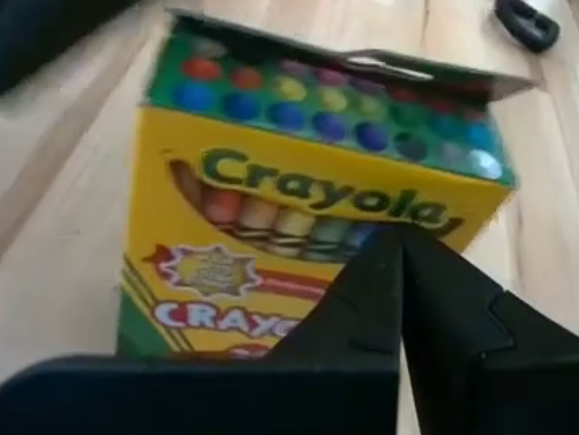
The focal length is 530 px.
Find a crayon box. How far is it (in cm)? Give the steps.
Pixel: (313, 237)
Edges: (130, 182), (480, 228)
Span in the image = sqrt((480 - 130)^2 + (228 - 182)^2) = 353 px
Physical span: about 6.9 cm
Distance from the camera = focal length * physical span / span in the image = 530 * 6.9 / 353 = 10.4 cm
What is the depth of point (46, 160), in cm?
18.1
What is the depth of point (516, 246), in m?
0.228
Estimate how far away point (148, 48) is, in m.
0.234
